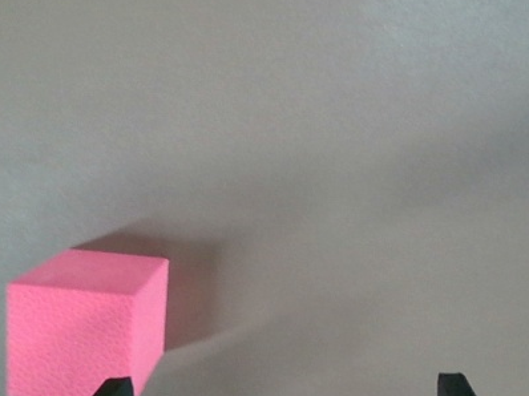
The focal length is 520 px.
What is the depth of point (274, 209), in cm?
29.5
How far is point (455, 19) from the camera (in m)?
0.28
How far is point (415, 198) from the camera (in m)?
0.29
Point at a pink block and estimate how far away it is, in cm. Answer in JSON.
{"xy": [85, 314], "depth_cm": 24.2}
